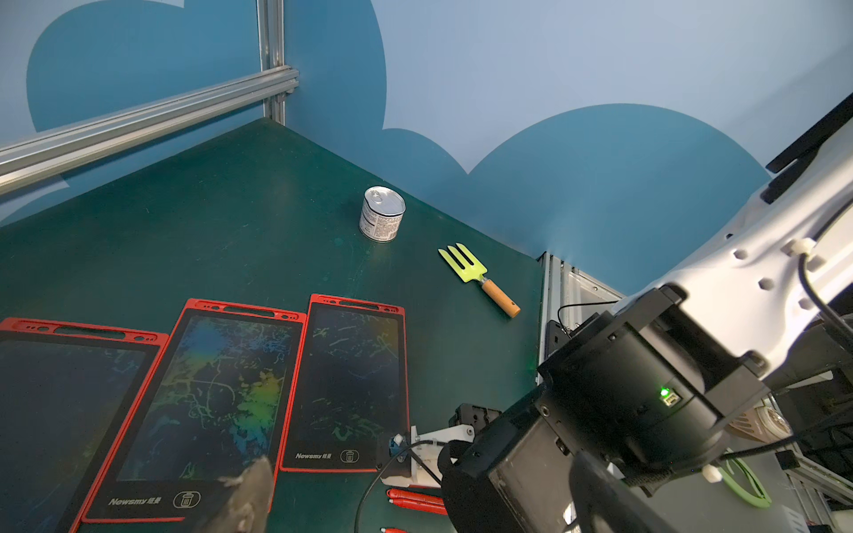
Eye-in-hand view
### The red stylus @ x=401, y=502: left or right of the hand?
left

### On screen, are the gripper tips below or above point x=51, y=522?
above

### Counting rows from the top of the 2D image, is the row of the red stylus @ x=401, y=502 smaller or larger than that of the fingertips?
larger

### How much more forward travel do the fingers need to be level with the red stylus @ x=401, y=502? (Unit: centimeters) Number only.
12.8

